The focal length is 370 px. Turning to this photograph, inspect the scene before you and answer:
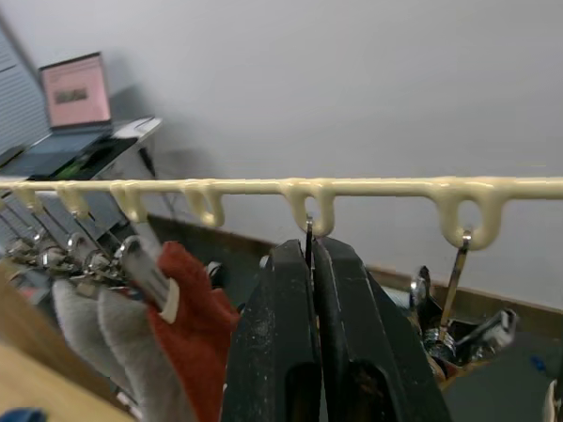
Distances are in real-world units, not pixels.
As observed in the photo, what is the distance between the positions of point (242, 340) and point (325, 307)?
18mm

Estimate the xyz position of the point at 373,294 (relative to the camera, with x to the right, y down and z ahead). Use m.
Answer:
(0.018, 0.016, 0.072)

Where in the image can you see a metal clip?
(308, 232)

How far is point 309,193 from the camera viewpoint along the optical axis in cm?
10.9

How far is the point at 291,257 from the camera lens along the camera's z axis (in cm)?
8.3

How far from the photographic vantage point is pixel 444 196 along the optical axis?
100mm

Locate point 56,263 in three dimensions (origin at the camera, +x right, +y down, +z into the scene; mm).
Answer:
(-94, 22, 148)

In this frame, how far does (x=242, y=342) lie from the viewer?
0.216 feet

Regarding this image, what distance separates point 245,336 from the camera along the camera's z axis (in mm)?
67

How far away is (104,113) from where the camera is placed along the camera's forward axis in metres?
1.01

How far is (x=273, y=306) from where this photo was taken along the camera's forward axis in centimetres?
6.8

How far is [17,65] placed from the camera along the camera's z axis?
121.1cm
